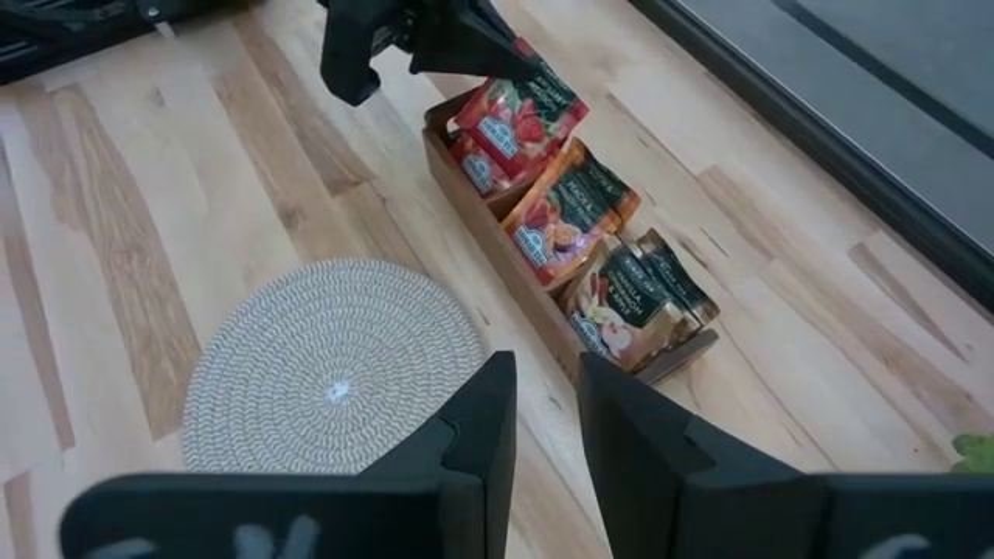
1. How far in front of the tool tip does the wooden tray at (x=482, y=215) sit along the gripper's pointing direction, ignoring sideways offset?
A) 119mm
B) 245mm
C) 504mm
B
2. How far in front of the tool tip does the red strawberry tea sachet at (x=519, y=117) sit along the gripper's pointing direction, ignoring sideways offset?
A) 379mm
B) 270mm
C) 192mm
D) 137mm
B
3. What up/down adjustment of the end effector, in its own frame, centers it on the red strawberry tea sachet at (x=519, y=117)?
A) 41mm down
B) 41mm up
B
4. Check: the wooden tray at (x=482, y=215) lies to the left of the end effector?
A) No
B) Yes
B
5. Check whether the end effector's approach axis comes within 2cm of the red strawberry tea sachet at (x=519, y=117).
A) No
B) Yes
A
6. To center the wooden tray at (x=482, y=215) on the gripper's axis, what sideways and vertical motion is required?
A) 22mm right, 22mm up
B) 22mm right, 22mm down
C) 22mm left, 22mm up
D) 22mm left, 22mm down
D
